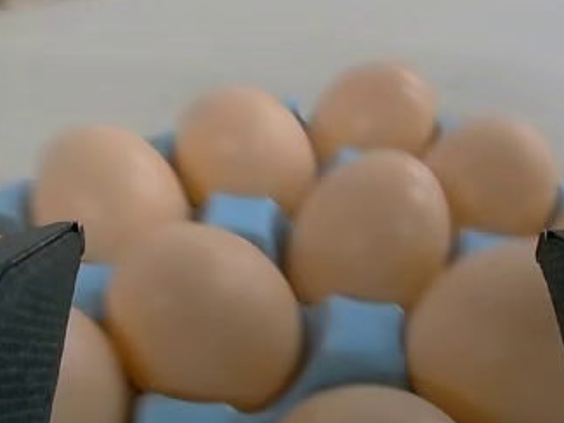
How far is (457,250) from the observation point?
17.3 cm

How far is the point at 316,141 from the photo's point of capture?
0.717 ft

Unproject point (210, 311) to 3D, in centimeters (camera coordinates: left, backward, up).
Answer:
(1.4, -13.5, -2.0)

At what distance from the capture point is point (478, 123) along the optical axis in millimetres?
200

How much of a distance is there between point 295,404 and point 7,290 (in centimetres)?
7.6

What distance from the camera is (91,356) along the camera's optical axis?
12.6cm

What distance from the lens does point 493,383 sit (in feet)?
0.433

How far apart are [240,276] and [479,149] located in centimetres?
8.7

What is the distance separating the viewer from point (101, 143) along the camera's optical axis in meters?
0.173

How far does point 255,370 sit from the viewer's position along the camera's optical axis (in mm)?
137

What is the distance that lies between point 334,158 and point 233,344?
0.091 m

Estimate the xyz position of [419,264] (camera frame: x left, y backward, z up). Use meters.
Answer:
(-0.032, -0.161, -0.012)

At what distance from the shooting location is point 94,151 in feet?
0.561

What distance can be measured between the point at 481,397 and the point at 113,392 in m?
0.070

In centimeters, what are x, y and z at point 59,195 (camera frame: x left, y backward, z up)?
(5.5, -16.7, 0.4)

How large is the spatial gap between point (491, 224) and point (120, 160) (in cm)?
10.0

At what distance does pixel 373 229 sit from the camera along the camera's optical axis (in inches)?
6.31
